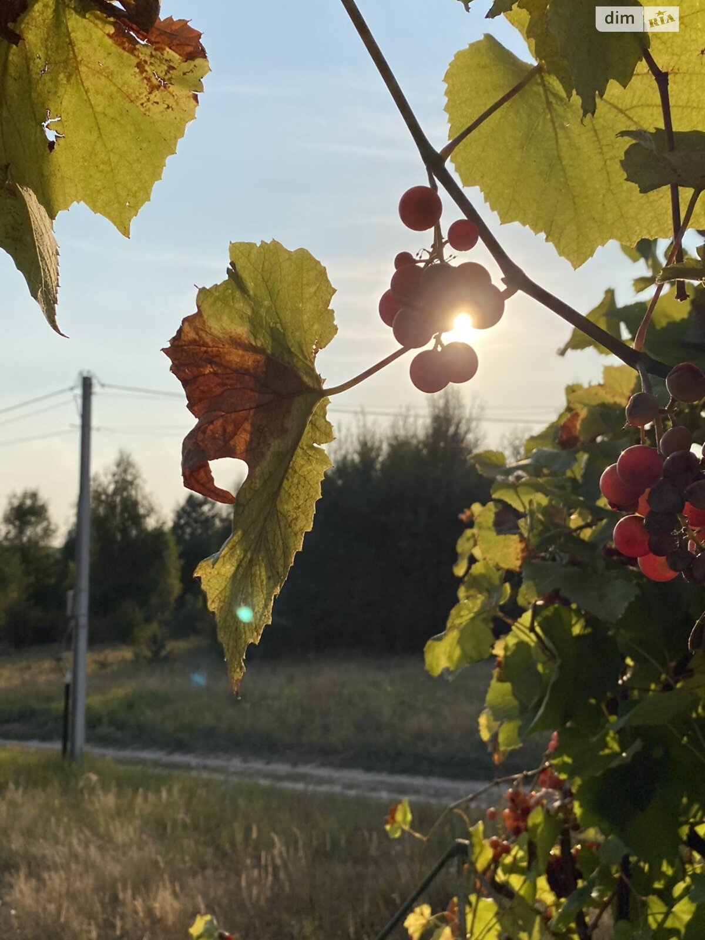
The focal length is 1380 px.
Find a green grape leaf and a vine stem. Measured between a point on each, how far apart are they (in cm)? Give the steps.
Green grape leaf: pixel (255, 422), depth ≈ 48.6 cm
Vine stem: pixel (672, 147), depth ≈ 45.5 cm
Offset in the image plane ≈ 16.6 cm
Depth offset = 48.6 − 45.5 = 3.1 cm
Straight-line distance = √(offset in the image plane² + depth offset²) = √(16.6² + 3.1²) = 16.9 cm
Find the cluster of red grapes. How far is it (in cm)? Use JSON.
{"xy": [437, 297], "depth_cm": 46.3}
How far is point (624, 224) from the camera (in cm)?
58.4
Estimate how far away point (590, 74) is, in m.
0.444
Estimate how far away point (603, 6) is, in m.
0.441
